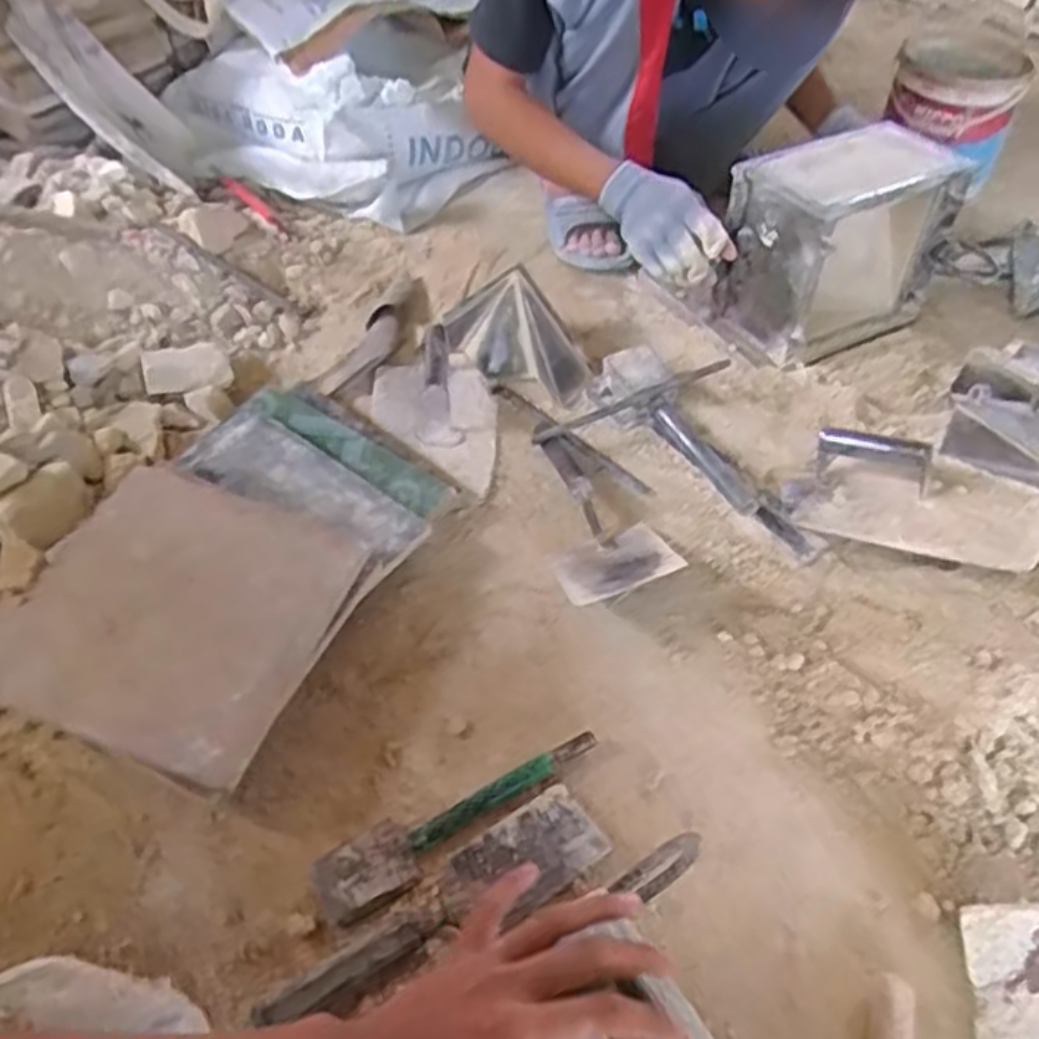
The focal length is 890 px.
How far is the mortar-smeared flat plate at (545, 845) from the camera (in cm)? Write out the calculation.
Edge pixels: (448, 916), (588, 814)
Real span: about 13.1 cm
Span in the image = sqrt((588 - 448)^2 + (916 - 814)^2) = 173 px
Depth = focal length * real span / span in the image = 890 * 13.1 / 173 = 67.4 cm
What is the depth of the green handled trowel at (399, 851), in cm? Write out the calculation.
Edge pixels: (319, 903), (593, 732)
Real span: about 25.4 cm
Span in the image = sqrt((593 - 319)^2 + (903 - 732)^2) = 323 px
Depth = focal length * real span / span in the image = 890 * 25.4 / 323 = 70.0 cm
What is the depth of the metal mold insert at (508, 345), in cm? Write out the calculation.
Edge pixels: (484, 285), (569, 408)
Real span: about 17.7 cm
Span in the image = sqrt((569 - 484)^2 + (408 - 285)^2) = 150 px
Depth = focal length * real span / span in the image = 890 * 17.7 / 150 = 105.0 cm
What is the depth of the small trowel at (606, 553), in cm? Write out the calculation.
Edge pixels: (545, 442), (676, 572)
Real span: about 18.3 cm
Span in the image = sqrt((676 - 545)^2 + (572 - 442)^2) = 185 px
Depth = focal length * real span / span in the image = 890 * 18.3 / 185 = 88.0 cm
